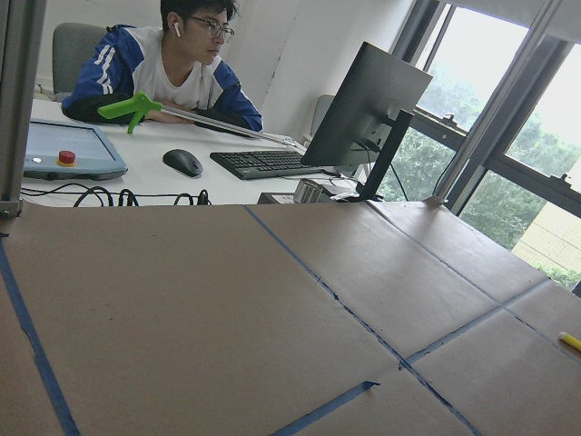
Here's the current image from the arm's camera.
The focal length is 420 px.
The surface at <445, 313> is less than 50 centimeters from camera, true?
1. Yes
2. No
2
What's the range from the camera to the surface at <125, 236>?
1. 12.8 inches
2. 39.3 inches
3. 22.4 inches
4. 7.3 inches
3
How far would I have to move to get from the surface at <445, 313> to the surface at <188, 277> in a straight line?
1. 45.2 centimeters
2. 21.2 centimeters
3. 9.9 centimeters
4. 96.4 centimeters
1
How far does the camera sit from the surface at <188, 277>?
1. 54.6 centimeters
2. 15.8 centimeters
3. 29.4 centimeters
1
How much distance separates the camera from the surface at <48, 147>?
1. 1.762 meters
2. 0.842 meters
2
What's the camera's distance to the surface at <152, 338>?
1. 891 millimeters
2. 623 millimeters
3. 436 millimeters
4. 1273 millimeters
3
